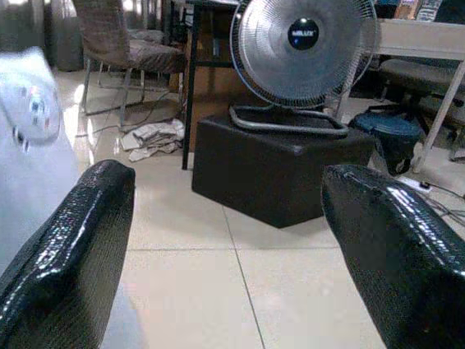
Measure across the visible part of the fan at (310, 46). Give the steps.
True size ≈ 43.5 cm
Endpoints: (230, 41), (373, 51)
Size in the image = sqrt((373 - 230)^2 + (51 - 41)^2) = 143 px
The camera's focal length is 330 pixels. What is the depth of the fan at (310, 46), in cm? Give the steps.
Depth = focal length * true size / size in the image = 330 * 43.5 / 143 = 100.4 cm
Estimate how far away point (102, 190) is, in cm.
7.6
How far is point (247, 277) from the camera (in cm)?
91.2
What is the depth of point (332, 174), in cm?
9.7
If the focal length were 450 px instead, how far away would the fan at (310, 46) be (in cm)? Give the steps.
Depth = focal length * true size / size in the image = 450 * 43.5 / 143 = 136.9 cm
